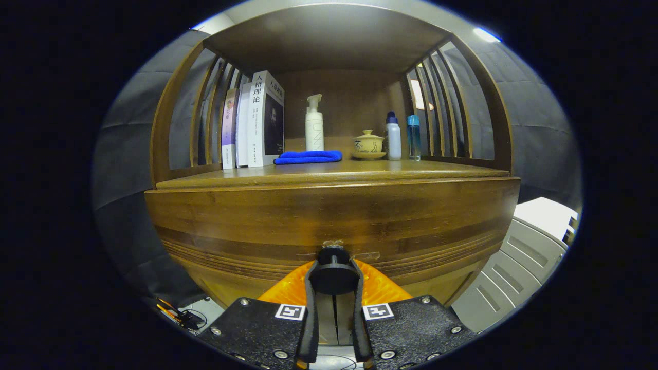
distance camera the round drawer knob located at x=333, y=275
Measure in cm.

10.6 centimetres

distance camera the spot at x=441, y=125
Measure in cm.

31.0 centimetres

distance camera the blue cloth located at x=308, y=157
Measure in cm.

33.1 centimetres

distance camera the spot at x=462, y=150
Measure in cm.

25.8 centimetres

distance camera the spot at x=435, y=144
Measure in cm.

36.0 centimetres

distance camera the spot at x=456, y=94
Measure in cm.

20.8 centimetres

